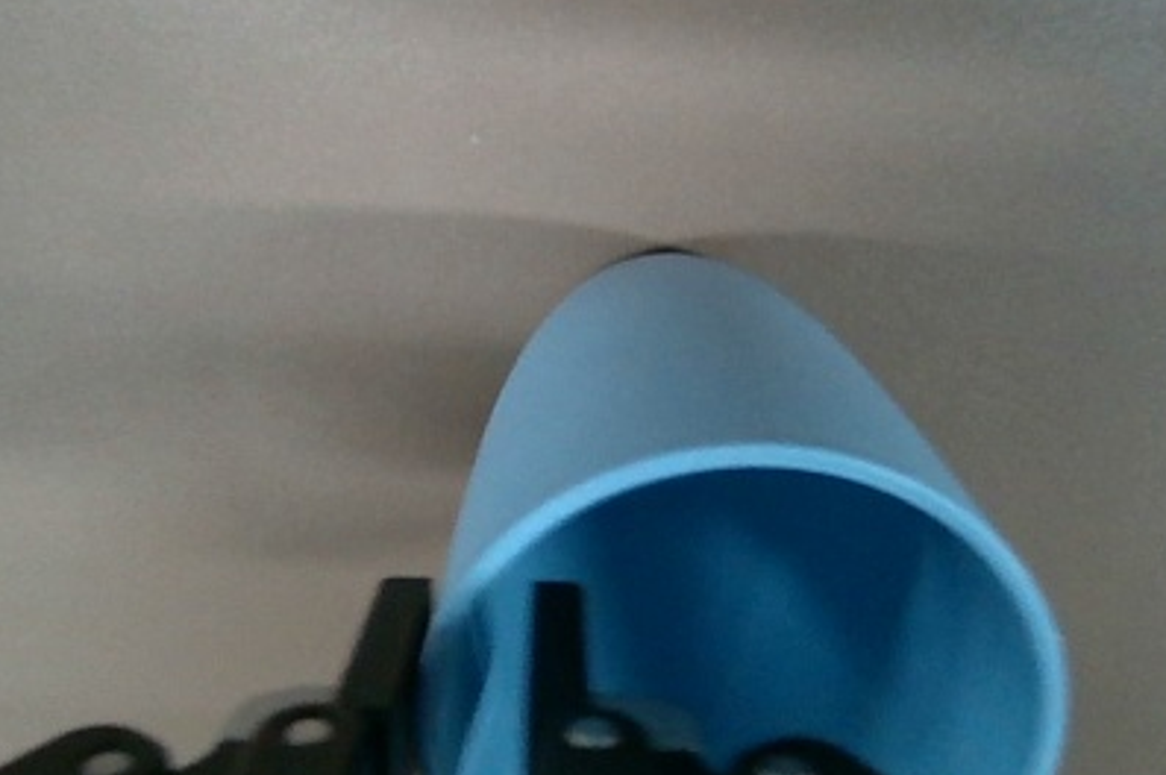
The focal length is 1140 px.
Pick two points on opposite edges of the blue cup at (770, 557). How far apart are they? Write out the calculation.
Real span ~ 6.3 cm
Edge pixels: (442, 593), (994, 534)
Span in the image = sqrt((994 - 442)**2 + (593 - 534)**2) = 555 px
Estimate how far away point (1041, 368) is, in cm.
23.3
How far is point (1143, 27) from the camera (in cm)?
21.0
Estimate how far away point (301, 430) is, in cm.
24.0
